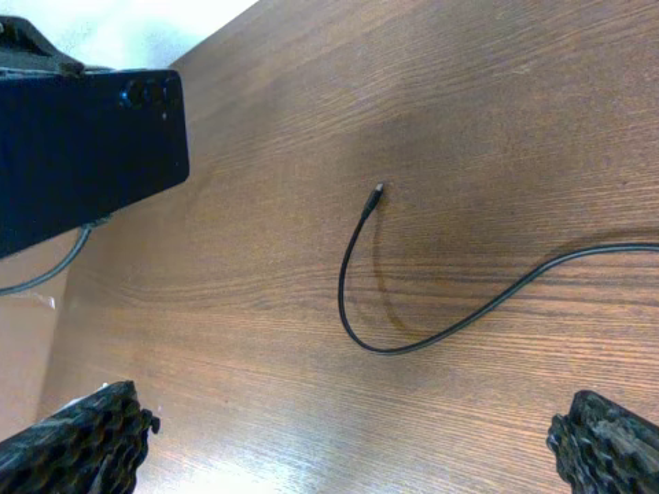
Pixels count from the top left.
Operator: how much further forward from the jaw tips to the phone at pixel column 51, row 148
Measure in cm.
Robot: Around 13.6 cm.
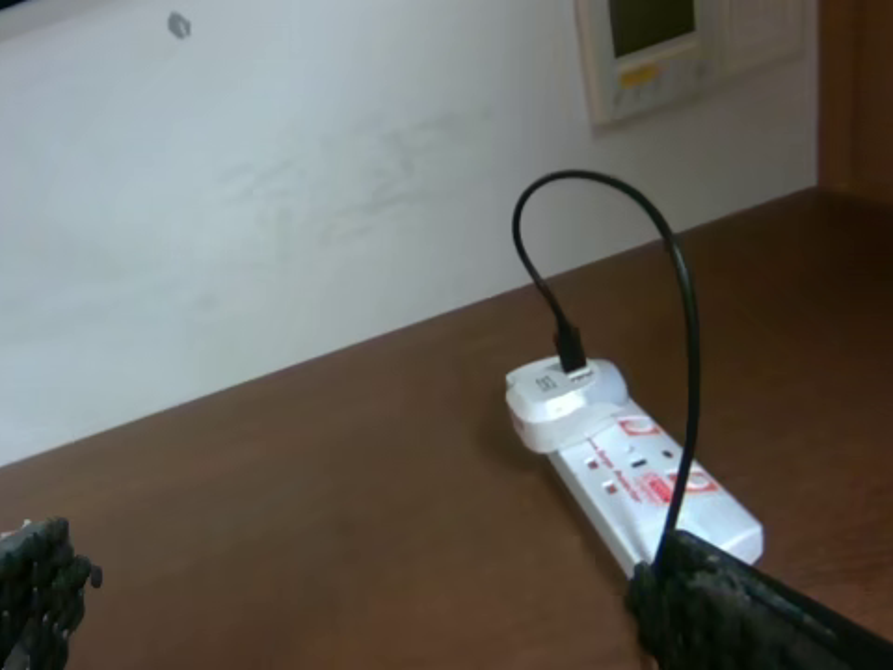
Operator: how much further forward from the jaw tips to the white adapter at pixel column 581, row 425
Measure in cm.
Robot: Around 23.9 cm.
